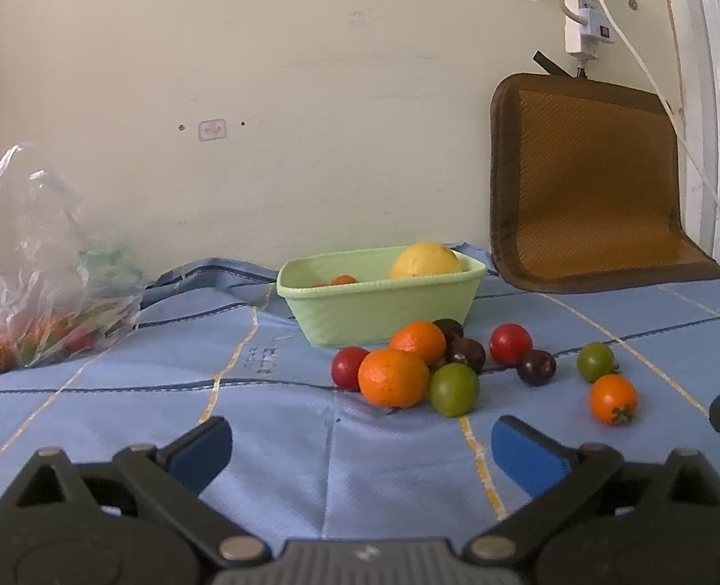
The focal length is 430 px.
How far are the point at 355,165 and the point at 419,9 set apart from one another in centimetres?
22.6

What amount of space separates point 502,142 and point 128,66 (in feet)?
1.574

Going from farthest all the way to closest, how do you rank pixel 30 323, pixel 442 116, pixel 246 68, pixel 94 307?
pixel 442 116
pixel 246 68
pixel 94 307
pixel 30 323

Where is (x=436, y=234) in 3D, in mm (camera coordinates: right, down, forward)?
(98, -76, 541)

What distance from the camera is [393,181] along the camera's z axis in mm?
514

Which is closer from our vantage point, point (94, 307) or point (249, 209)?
point (94, 307)

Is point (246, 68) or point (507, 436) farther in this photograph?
point (246, 68)

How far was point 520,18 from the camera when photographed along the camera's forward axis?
0.464 meters

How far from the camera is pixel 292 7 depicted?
0.432 meters

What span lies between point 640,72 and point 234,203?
2.104ft

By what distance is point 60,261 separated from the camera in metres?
0.369

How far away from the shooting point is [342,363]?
10.33 inches

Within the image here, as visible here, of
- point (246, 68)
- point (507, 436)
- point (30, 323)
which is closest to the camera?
point (507, 436)

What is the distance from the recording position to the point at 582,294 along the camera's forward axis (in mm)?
412

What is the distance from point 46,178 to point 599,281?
60.1 cm

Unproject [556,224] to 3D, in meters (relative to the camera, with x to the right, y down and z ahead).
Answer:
(0.266, -0.096, 0.532)

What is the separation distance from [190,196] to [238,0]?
0.256 m

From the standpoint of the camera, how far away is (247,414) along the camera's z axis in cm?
24.8

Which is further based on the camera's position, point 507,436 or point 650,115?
point 650,115

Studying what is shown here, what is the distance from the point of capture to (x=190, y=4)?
40.9cm

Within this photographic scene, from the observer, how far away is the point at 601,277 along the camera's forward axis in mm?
448

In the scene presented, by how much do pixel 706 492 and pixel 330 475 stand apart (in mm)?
164

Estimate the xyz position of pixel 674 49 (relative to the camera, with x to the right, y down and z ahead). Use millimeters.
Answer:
(536, -435, 494)
